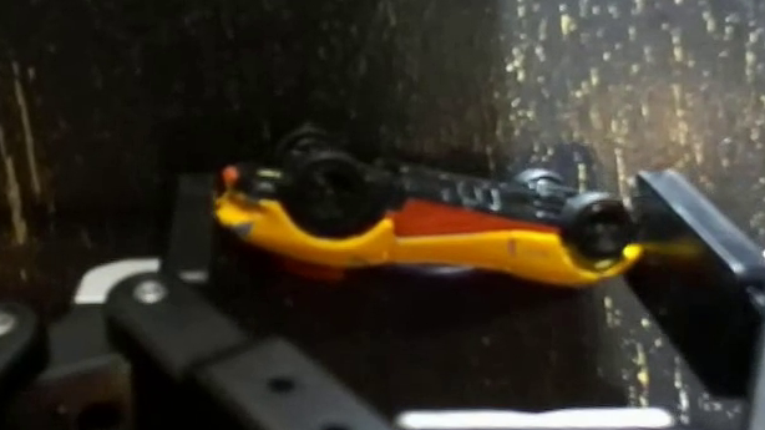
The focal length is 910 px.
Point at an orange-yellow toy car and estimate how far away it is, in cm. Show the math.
Location: (342, 212)
Opposite edges: (221, 185), (635, 259)
Span in the image = √((635 − 221)² + (259 − 185)²) = 421 px
Actual span ≈ 7.0 cm
Distance = focal length × actual span / span in the image = 910 × 7.0 / 421 = 15.1 cm
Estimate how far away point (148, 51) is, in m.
0.17
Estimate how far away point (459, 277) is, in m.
0.18
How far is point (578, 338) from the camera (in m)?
0.18
